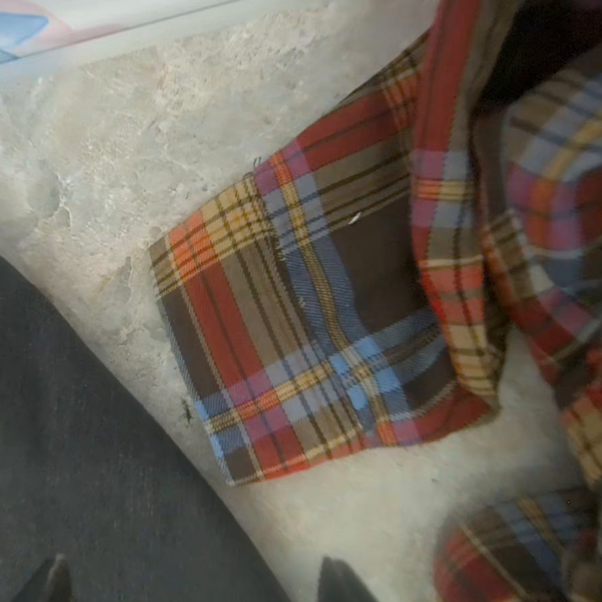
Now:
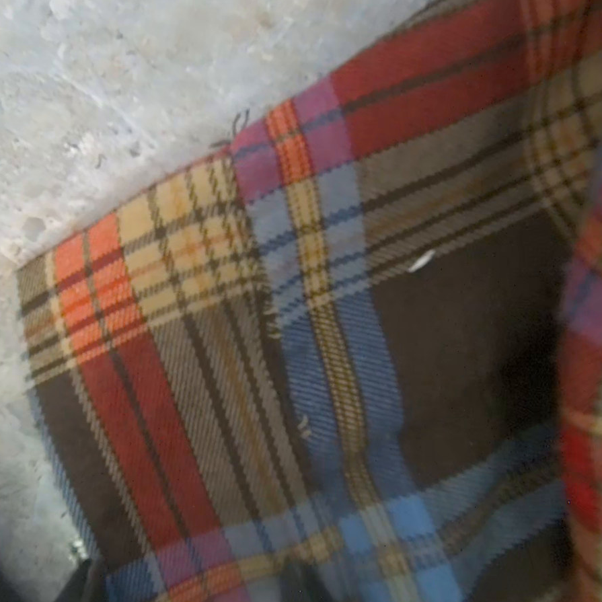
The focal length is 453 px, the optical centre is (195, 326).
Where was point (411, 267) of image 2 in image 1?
[350, 221]
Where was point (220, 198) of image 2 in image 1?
[249, 194]
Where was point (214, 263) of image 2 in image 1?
[248, 224]
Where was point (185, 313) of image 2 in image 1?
[236, 250]
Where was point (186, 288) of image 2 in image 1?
[236, 237]
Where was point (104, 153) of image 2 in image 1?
[189, 191]
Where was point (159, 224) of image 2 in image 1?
[221, 210]
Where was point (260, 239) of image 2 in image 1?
[270, 211]
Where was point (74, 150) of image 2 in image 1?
[174, 191]
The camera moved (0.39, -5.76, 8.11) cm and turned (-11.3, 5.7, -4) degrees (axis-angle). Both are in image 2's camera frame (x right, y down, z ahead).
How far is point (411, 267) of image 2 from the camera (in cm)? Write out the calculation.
In image 1: (350, 221)
Lens distortion: small
With the camera's turn undone = (350, 221) rotated by (11.3, -5.7, 4) degrees = (320, 136)
Disparity in y = 136 - 267 = -131 px
Pixels from centre = 136 - 326 = -190 px
Depth = (focal length * move down - pixels from centre * move ahead) / disparity = (453 * (-5.76) - (-190) * 8.11) / (-131) = (-2609.28 - (-1540.9)) / (-131) = -1068.38 / (-131) = 8.2 cm
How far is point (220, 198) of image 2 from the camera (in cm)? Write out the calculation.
In image 1: (249, 194)
Lens distortion: small, but non-square pixels can throw off triangulation
Estimated depth ≈ 8.2 cm
